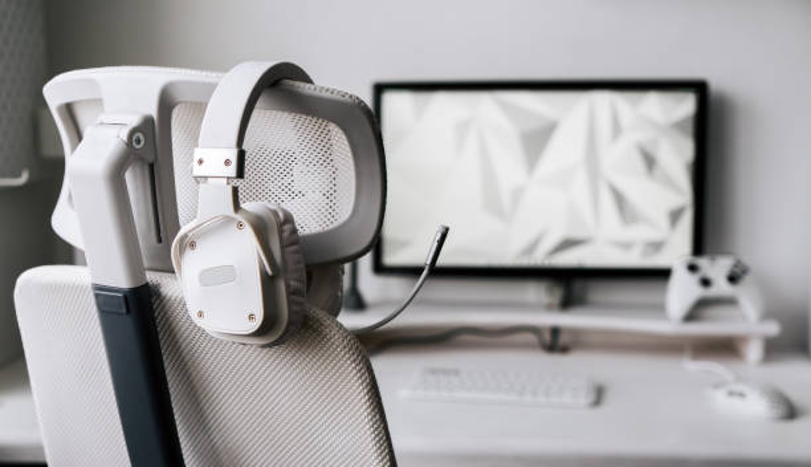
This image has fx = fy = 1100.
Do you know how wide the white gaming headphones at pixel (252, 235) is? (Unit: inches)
8.3 inches

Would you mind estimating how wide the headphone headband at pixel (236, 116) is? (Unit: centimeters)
3.3 centimeters

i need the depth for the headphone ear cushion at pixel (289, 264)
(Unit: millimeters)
850 millimeters

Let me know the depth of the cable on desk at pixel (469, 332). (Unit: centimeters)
190.4 centimeters

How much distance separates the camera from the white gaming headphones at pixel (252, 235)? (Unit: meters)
0.840 meters

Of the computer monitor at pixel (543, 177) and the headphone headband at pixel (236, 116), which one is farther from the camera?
The computer monitor

